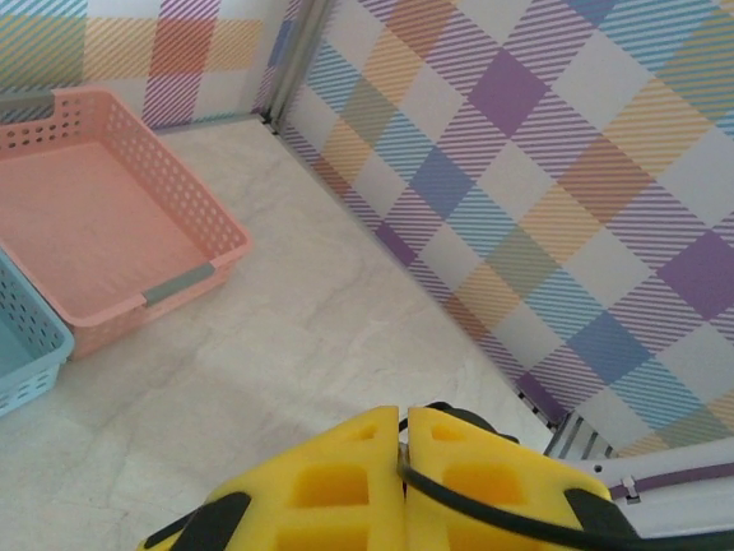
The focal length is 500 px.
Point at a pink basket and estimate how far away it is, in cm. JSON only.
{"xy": [115, 231], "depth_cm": 58.9}
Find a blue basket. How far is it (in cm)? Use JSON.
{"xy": [35, 341], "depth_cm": 44.6}
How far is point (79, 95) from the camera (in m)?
0.597
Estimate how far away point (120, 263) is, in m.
0.565
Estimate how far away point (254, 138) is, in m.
0.834
